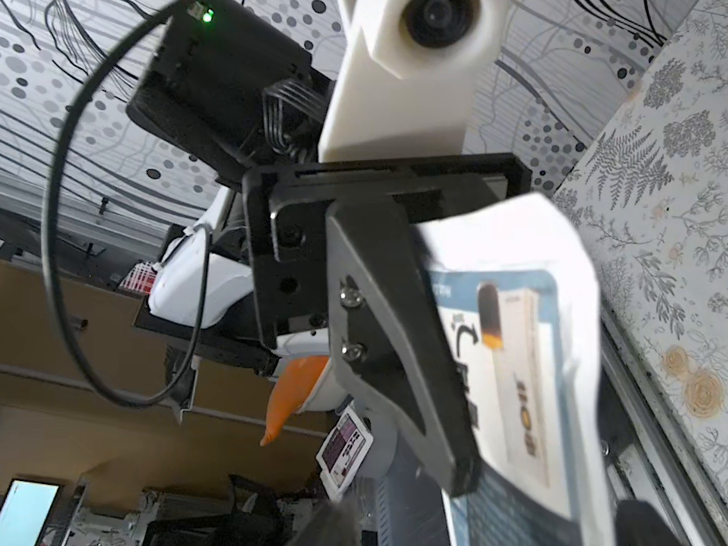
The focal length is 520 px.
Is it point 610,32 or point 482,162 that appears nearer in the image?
point 482,162

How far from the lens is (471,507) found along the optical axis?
0.441 feet

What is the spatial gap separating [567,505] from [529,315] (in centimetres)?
3.1

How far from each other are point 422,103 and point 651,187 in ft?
1.579

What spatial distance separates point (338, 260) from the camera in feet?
0.531

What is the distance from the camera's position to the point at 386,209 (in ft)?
0.515

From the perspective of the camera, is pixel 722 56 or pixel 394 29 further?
pixel 722 56

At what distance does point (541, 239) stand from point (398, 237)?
0.223ft

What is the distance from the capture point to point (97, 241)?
0.801 meters

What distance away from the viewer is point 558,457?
8.9 centimetres

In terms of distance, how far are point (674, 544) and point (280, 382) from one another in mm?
994

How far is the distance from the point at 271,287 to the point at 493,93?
1.962ft

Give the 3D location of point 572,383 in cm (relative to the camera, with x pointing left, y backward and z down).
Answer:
(-3.5, -8.3, 1.7)

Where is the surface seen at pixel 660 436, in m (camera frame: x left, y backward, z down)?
(-0.273, -0.442, 0.143)

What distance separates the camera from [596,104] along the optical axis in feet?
2.302

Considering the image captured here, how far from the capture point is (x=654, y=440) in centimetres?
44.4

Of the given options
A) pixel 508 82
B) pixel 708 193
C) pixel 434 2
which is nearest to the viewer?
pixel 434 2

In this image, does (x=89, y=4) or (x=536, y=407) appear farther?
(x=89, y=4)

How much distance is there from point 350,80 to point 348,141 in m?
0.023

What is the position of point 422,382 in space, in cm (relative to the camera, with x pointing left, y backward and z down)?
(-1.6, -13.1, 2.5)

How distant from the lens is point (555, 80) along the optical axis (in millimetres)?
681

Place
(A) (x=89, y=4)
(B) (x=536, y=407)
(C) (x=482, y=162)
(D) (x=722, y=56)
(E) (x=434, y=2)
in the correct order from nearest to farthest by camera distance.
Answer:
(B) (x=536, y=407), (E) (x=434, y=2), (C) (x=482, y=162), (D) (x=722, y=56), (A) (x=89, y=4)

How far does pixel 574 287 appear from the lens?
7.8cm
